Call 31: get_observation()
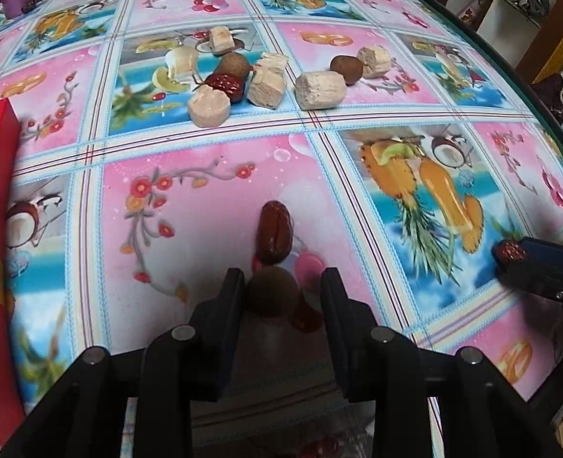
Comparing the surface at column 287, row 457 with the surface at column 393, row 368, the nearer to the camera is the surface at column 393, row 368.
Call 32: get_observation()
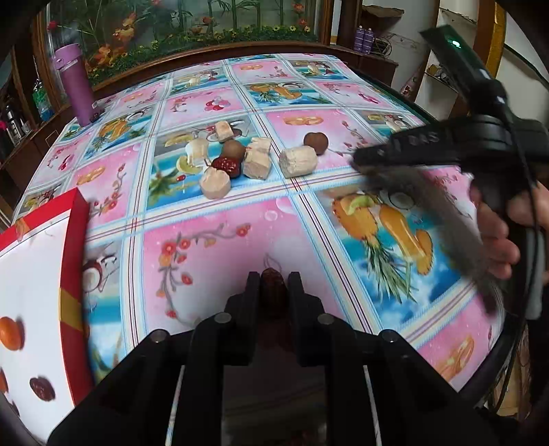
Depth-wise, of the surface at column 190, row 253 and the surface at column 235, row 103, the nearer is the surface at column 190, row 253.
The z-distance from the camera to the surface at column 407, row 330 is 106 millimetres.
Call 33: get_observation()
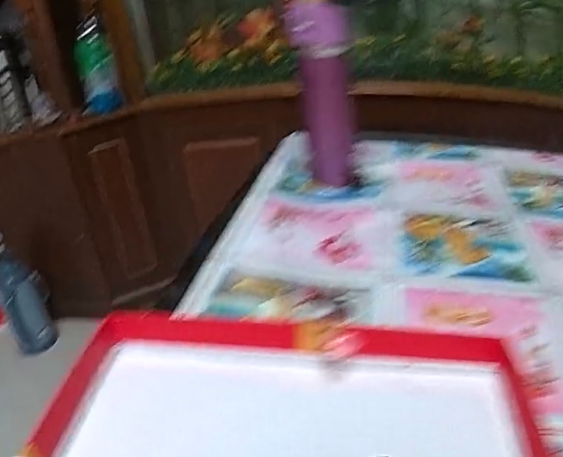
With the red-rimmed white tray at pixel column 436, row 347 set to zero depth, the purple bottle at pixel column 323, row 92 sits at 252 millimetres.
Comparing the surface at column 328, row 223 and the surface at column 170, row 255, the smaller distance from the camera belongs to the surface at column 328, row 223.
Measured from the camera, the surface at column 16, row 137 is 1317 millimetres away.
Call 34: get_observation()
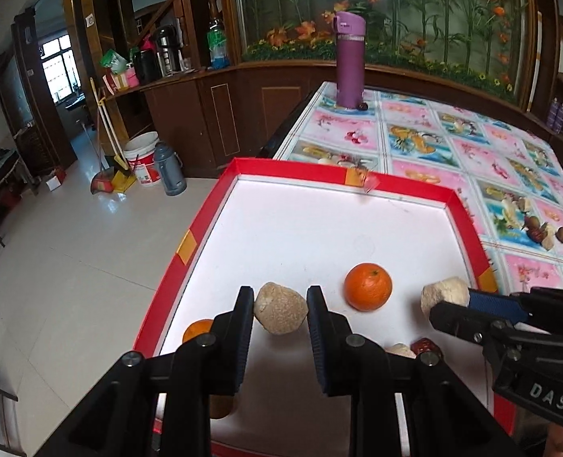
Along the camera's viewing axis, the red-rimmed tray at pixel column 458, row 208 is 219 millimetres out.
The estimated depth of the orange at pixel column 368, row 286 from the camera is 148 millimetres.
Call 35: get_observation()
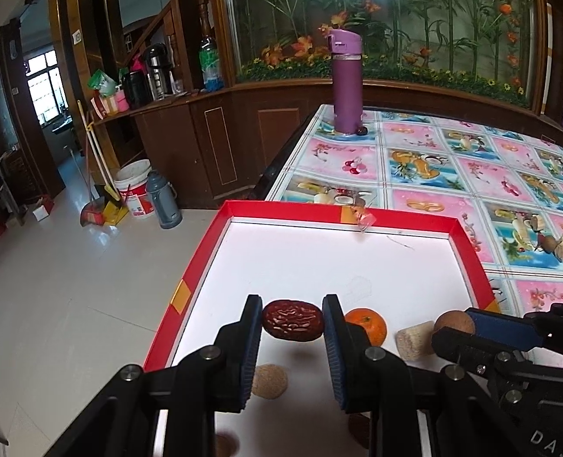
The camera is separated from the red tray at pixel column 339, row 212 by 268 millimetres.
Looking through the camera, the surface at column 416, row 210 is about 305 millimetres away.
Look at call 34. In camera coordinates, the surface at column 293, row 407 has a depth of 122 millimetres.
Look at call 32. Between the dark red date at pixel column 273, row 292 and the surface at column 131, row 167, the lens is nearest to the dark red date at pixel column 273, row 292.
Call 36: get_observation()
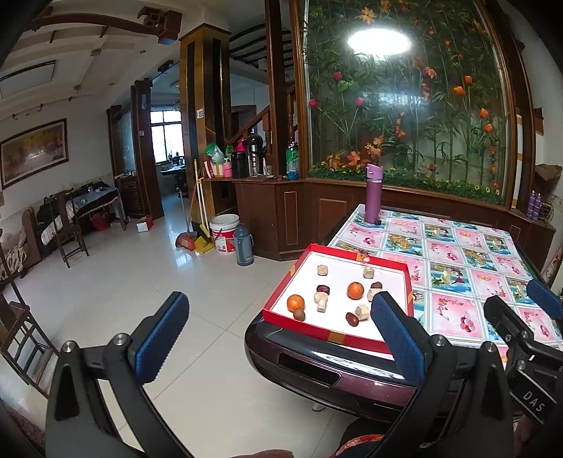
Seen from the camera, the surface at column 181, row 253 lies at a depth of 2148 millimetres.
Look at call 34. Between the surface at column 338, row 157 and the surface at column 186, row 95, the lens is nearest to the surface at column 338, row 157.
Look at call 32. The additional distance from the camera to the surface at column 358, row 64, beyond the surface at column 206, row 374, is 957 millimetres.
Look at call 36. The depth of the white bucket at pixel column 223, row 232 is 1999 millimetres.
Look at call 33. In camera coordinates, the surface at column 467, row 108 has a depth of 1273 millimetres.
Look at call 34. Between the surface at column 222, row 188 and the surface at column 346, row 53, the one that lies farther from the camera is the surface at column 346, row 53.
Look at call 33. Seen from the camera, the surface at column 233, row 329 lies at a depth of 290 millimetres.
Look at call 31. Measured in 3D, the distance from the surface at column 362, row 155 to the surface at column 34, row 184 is 202 millimetres.
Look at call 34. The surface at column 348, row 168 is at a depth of 247 millimetres.
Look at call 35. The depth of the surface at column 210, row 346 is 79 millimetres.
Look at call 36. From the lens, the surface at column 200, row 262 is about 1970 millimetres away.
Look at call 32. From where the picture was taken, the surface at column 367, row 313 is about 115 millimetres away.
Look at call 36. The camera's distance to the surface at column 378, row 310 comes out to 101 millimetres.
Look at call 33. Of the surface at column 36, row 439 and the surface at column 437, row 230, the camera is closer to the surface at column 36, row 439.
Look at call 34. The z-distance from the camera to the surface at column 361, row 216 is 237 millimetres.
